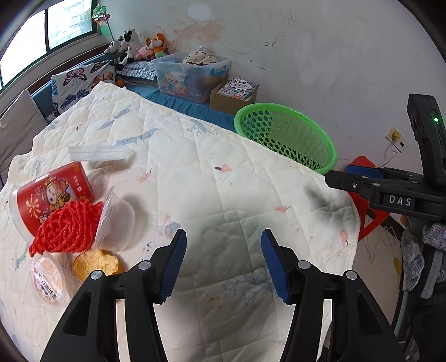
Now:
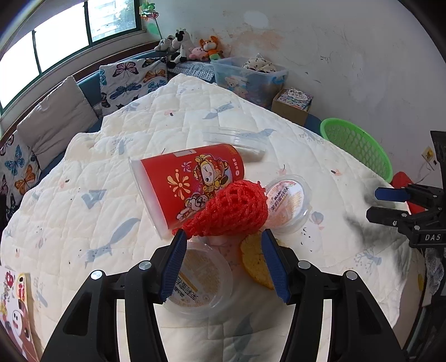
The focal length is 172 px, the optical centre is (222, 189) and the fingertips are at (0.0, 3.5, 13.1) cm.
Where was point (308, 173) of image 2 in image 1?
[178, 175]
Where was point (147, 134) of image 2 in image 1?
[56, 153]
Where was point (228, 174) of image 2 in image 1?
[69, 191]
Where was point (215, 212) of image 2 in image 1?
[42, 236]
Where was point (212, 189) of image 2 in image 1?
[58, 207]
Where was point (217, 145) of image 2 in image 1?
[67, 165]
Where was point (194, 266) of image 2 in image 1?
[50, 272]
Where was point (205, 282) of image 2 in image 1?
[60, 286]
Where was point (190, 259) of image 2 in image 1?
[48, 266]
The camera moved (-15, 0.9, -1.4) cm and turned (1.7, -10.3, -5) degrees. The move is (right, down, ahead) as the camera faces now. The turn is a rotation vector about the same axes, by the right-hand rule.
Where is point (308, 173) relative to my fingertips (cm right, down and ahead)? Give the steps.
Same point in image 1: (178, 175)
Lens distortion: too large to triangulate
Estimated depth ≈ 24.3 cm
Right of the camera ≈ 13.5 cm
Down from the camera ≈ -2.5 cm
Offset = (right, down, depth) - fingertips = (13.5, -2.5, 24.3) - (0.0, 3.5, 13.1) = (13.5, -6.0, 11.2) cm
Would the fingertips close on that exact spot? no
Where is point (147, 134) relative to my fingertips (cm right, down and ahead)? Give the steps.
Same point in image 1: (56, 153)
Lens distortion: too large to triangulate
Estimated depth ≈ 29.6 cm
Right of the camera ≈ -14.4 cm
Down from the camera ≈ -10.6 cm
Offset = (right, down, depth) - fingertips = (-14.4, -10.6, 29.6) - (0.0, 3.5, 13.1) = (-14.4, -14.1, 16.5) cm
Would the fingertips close on that exact spot? no
